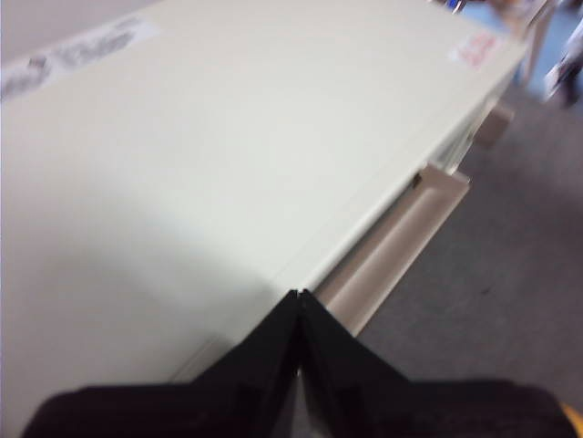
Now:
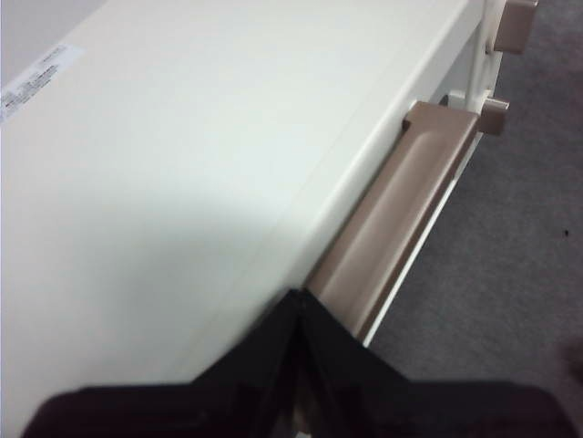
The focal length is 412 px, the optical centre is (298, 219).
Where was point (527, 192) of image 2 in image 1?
[462, 252]
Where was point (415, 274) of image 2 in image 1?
hidden
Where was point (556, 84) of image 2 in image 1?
[496, 173]
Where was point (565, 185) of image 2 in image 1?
[490, 254]
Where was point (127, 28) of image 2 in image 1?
[200, 29]
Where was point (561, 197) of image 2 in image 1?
[486, 262]
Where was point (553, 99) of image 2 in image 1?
[492, 183]
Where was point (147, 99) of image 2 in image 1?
[219, 95]
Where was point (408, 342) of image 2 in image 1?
hidden
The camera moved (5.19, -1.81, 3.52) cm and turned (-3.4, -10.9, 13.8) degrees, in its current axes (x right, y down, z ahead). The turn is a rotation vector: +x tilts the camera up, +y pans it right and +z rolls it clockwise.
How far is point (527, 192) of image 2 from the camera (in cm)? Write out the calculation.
In image 1: (462, 252)
Lens distortion: small
Corrected for the turn = (462, 252) rotated by (3.4, 10.9, -13.8) degrees = (561, 176)
Parallax in x = 561 - 527 = 34 px
Pixels from centre = 561 - 298 = 263 px
Depth = (focal length * move right - pixels from centre * move ahead) / parallax = (412 * 5.19 - 263 * 3.52) / 34 = (2138.28 - 925.76) / 34 = 1212.52 / 34 = 35.7 cm
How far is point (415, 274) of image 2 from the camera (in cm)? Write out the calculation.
In image 1: hidden, so can't triangulate
Estimated depth ~ 33.3 cm
